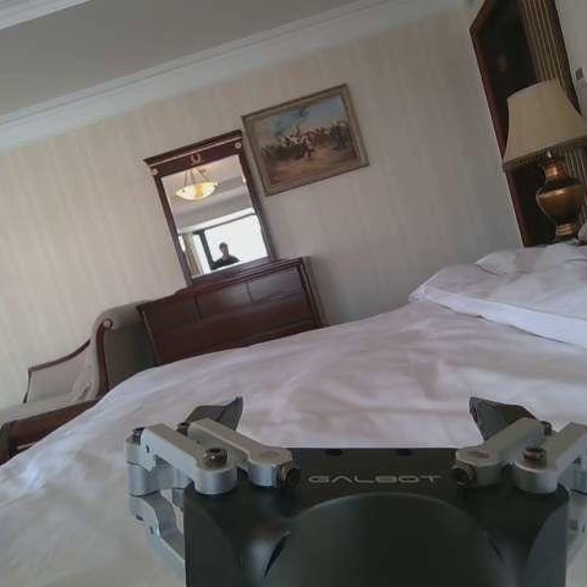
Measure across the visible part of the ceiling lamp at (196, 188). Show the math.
Real size ≈ 21.4 cm
Edges: (191, 200), (204, 174)
Size in the image = √((204 − 191)² + (200 − 174)²) = 29 px
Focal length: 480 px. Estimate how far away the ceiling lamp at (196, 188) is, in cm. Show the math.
Depth = focal length × real size ÷ size in the image = 480 × 21.4 ÷ 29 = 354.2 cm
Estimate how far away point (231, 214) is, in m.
3.509
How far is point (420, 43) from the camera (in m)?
3.382
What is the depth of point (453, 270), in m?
1.654
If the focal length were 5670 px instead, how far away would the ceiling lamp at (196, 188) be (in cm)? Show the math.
Depth = focal length × real size ÷ size in the image = 5670 × 21.4 ÷ 29 = 4184.1 cm
